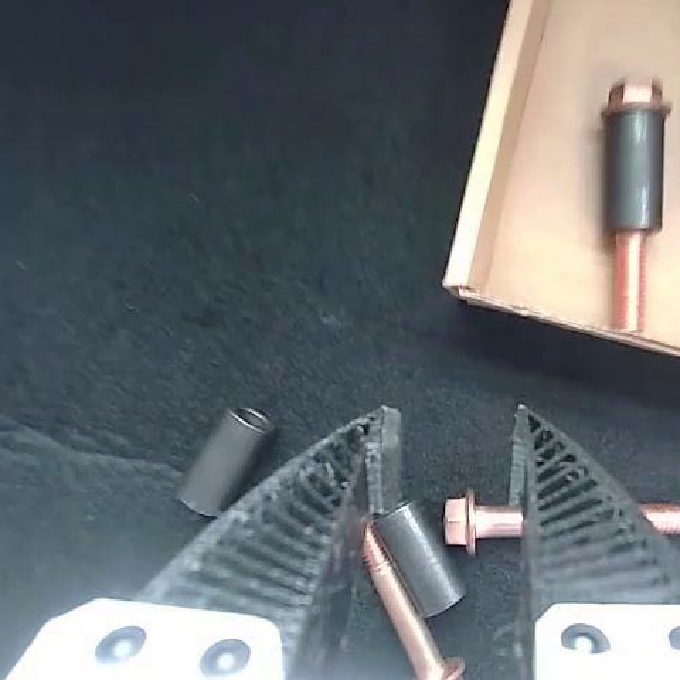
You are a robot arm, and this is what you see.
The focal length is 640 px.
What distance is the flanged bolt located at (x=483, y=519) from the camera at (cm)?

About 20.3 cm.

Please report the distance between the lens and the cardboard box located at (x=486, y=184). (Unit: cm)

About 17.1 cm.

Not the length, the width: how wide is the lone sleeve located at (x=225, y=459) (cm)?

About 1.7 cm.

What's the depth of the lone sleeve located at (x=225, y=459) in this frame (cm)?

About 20.7 cm.

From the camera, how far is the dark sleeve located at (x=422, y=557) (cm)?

About 20.1 cm.

